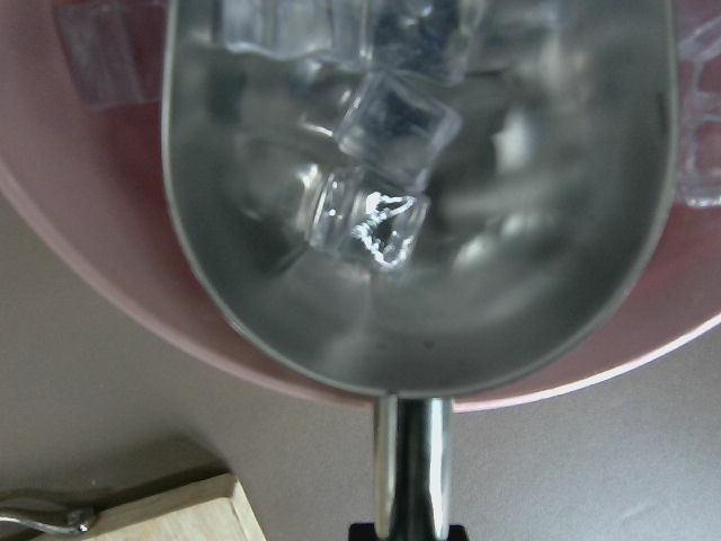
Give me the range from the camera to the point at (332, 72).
13.3 centimeters
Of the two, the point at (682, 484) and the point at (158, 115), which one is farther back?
the point at (682, 484)
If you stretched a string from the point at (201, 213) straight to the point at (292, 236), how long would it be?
2.2 centimeters
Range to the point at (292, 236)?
12.9 centimeters
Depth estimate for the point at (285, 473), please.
22.9 centimeters
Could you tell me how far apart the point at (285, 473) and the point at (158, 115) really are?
16.0 centimeters
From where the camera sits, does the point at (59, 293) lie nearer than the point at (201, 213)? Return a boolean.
false
